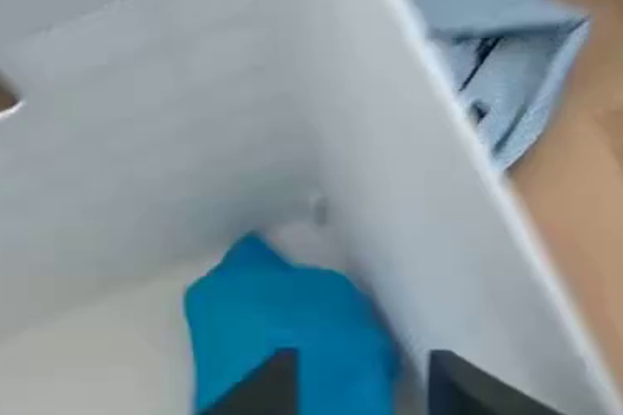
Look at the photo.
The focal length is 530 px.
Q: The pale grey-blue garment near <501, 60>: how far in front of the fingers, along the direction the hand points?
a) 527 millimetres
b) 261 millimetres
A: b)
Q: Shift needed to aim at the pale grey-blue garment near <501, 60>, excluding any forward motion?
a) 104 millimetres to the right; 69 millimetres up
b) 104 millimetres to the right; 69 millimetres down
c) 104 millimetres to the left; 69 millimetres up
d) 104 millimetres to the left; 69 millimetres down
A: a)
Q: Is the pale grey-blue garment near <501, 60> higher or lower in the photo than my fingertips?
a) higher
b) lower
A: a)
